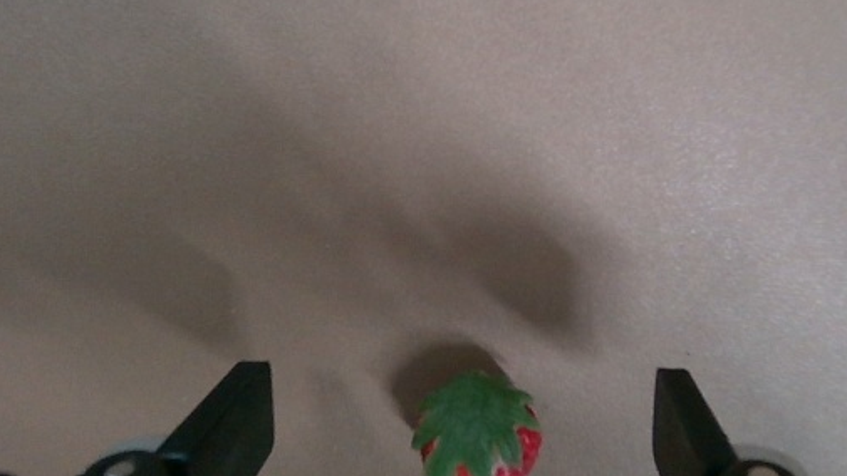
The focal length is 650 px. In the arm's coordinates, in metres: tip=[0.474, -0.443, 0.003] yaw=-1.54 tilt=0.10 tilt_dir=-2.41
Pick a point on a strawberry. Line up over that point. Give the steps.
Strawberry: at (478, 431)
Going straight down, the gripper lands at: (464, 406)
Error right in the image: about 0.003 m
Error up in the image: about -0.002 m
Image right, in the arm's axes = (cos(yaw), sin(yaw)) = (cos(-1.54), sin(-1.54)) = (0.031, -1.000)
Image up, in the arm's axes = (-sin(yaw), cos(yaw)) = (1.000, 0.031)
Move = error right * image right + error up * image up = 0.003 * (0.031, -1.000) + (-0.002) * (1.000, 0.031) = (-0.002, -0.003) m
Target = tip + move = (0.474, -0.443) + (-0.002, -0.003) = (0.472, -0.446) m
Distance to move = sqrt((-0.002)^2 + (-0.003)^2) = 0.004 m
Lined up before moving (within 0.02 m)? 0.004 < 0.02, so yes
